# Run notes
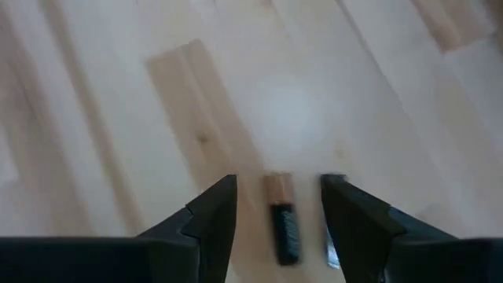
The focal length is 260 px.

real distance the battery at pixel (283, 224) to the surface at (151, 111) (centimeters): 9.8
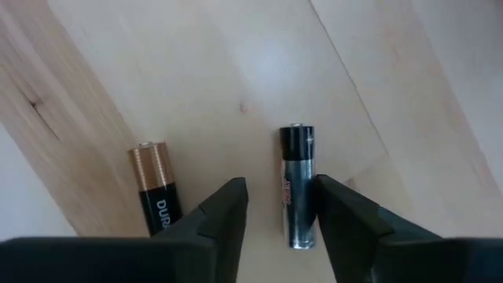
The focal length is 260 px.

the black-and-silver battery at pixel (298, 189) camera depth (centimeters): 9.4
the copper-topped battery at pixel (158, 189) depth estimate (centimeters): 8.8
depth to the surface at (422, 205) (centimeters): 11.7
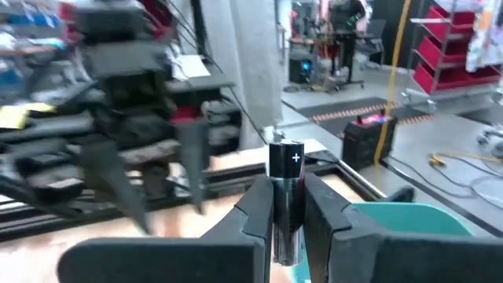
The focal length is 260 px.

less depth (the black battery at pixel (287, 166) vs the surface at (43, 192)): black battery at pixel (287, 166)
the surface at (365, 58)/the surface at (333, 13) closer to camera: surface at (333, 13)
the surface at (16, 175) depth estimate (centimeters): 17.4
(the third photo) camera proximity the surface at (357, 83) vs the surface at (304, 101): surface at (304, 101)
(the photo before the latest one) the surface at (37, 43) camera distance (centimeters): 8.8
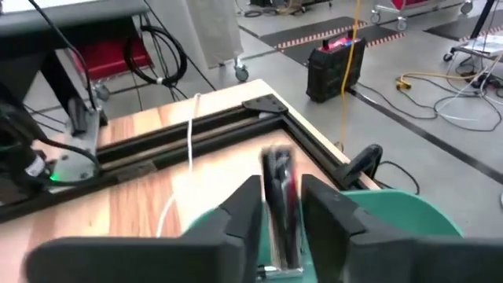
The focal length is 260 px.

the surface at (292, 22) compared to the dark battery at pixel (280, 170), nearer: dark battery at pixel (280, 170)
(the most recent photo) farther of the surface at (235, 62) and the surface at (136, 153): surface at (235, 62)
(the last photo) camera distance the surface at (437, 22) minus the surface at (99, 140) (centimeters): 287.9
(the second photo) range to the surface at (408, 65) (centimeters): 11.3
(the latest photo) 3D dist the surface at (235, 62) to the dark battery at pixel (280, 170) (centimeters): 240.1
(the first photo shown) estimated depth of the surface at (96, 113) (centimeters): 14.5
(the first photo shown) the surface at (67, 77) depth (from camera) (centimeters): 14.7
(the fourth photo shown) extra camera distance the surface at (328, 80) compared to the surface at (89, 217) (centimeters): 161.9
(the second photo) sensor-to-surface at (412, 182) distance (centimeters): 11.5
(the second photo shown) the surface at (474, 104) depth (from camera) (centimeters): 12.0
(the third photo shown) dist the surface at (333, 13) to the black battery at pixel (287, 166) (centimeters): 494.9
